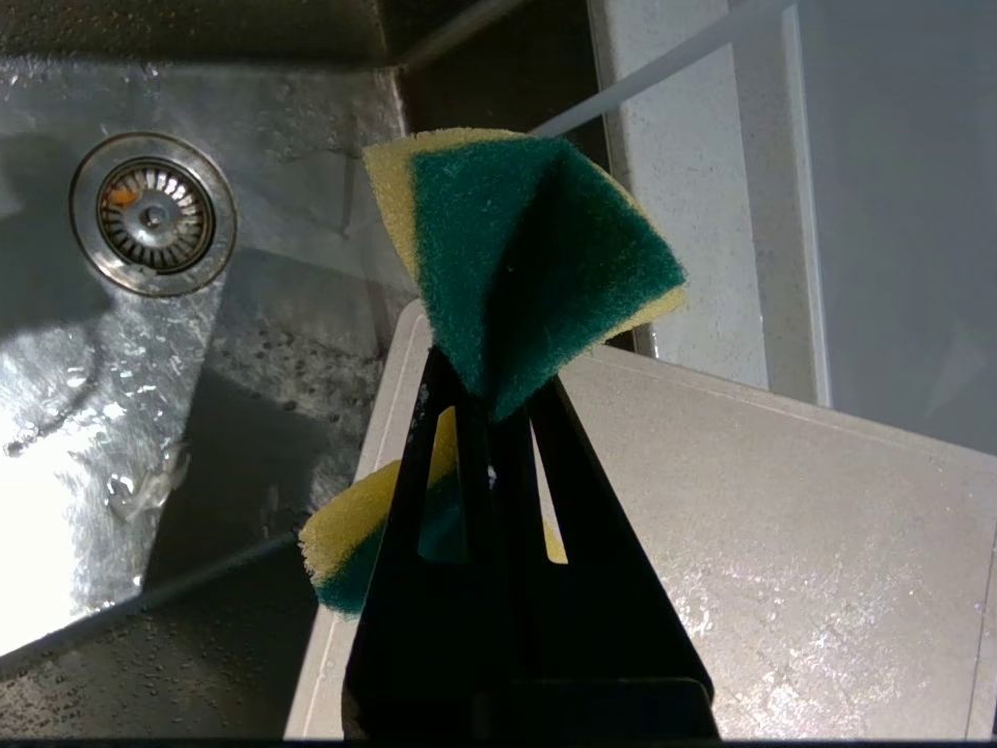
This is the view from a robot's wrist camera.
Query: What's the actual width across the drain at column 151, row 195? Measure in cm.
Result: Around 11.6 centimetres, I'd say.
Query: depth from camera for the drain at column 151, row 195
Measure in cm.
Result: Looks like 50.1 centimetres.
